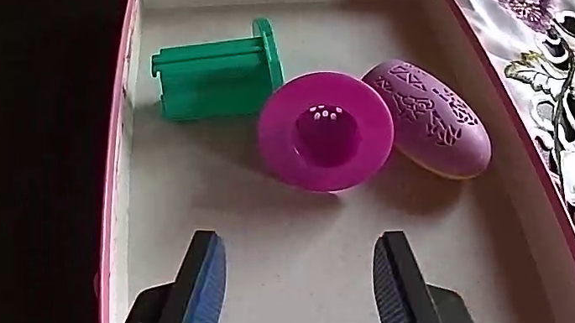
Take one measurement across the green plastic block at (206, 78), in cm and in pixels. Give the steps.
Real size: about 5.7 cm
Edge pixels: (161, 90), (279, 60)
Apparent size = sqrt((279 - 161)^2 + (90 - 60)^2) = 122 px
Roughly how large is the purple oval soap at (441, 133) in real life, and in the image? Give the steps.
Real size: about 7.4 cm
Edge pixels: (369, 71), (484, 170)
Apparent size = sqrt((484 - 369)^2 + (170 - 71)^2) = 152 px
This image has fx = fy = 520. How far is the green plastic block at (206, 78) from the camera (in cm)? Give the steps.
Depth = focal length * real size / apparent size = 520 * 5.7 / 122 = 24.3 cm
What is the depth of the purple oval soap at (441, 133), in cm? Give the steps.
Depth = focal length * real size / apparent size = 520 * 7.4 / 152 = 25.3 cm
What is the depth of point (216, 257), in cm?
10.9
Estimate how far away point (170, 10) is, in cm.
30.2
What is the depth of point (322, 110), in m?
0.222
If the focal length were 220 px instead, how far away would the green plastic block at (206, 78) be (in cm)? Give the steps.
Depth = focal length * real size / apparent size = 220 * 5.7 / 122 = 10.3 cm
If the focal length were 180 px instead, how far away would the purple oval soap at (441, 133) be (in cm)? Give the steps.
Depth = focal length * real size / apparent size = 180 * 7.4 / 152 = 8.8 cm
